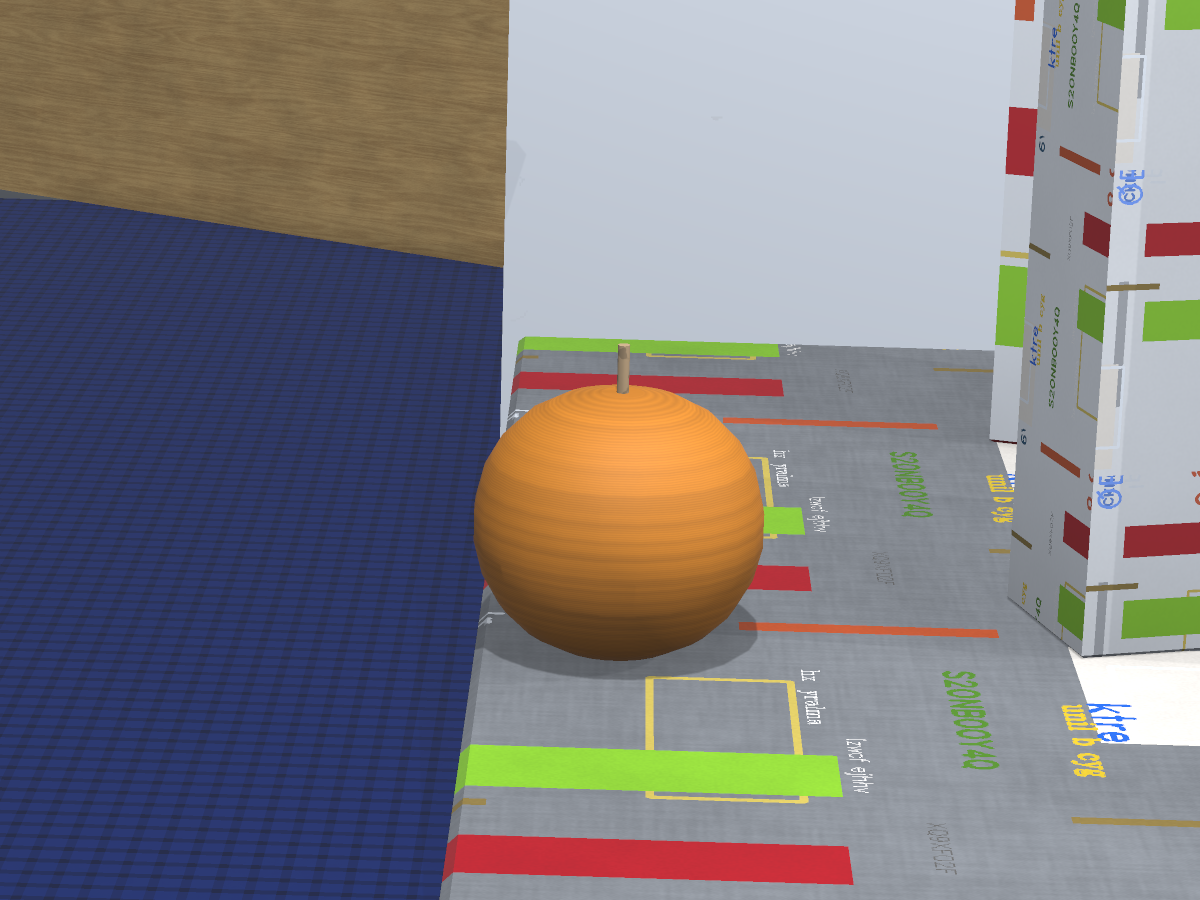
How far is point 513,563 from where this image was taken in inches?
29.00

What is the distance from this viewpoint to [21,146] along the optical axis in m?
5.278

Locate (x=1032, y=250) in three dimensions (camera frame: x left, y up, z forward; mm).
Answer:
(-93, 43, 781)

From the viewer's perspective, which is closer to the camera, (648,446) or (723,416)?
(648,446)

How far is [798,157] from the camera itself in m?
1.176

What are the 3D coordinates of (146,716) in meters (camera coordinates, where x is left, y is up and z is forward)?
(0.398, -0.234, 3.170)

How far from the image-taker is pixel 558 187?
117.9cm

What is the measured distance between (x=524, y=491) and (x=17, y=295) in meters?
4.016

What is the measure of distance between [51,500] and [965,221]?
2.708 meters

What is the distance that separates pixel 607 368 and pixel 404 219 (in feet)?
13.125

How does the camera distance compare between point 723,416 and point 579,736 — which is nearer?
point 579,736

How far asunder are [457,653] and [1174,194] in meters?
2.637

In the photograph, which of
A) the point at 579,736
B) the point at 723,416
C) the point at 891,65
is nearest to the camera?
the point at 579,736

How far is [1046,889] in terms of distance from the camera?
643 mm

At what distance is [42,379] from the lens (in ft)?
14.013

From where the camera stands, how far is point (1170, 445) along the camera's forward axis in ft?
2.487

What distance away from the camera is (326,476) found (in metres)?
3.910

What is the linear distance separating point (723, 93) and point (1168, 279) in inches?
17.21

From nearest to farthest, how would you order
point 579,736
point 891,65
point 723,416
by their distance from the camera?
1. point 579,736
2. point 723,416
3. point 891,65

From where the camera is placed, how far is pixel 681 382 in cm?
98.1

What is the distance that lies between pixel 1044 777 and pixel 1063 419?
3.97 inches

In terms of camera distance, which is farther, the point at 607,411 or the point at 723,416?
the point at 723,416

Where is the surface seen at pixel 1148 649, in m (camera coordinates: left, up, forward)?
(-0.117, -0.043, 0.770)
